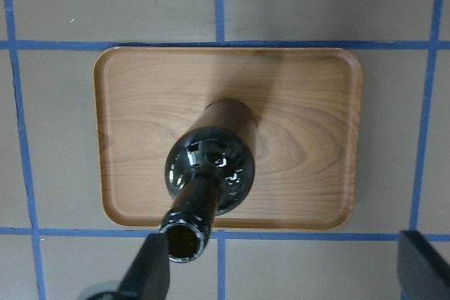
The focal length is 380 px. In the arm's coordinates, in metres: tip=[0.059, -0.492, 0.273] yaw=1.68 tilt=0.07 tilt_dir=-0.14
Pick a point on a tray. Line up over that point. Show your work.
Tray: at (302, 93)
Spot straight below the gripper: (267, 110)
Offset right in the image ~ 0.041 m
Offset up in the image ~ 0.021 m
Image right, in the arm's axes = (cos(yaw), sin(yaw)) = (cos(1.68), sin(1.68)) = (-0.109, 0.994)
Image up, in the arm's axes = (-sin(yaw), cos(yaw)) = (-0.994, -0.109)
Move = offset right * image right + offset up * image up = 0.041 * (-0.109, 0.994) + 0.021 * (-0.994, -0.109) = (-0.025, 0.038) m
Goal = tip + move = (0.059, -0.492) + (-0.025, 0.038) = (0.034, -0.454) m
Length of the move = sqrt((-0.025)**2 + 0.038**2) = 0.045 m
Lined up already (within 0.02 m)? 0.045 >= 0.02, so no
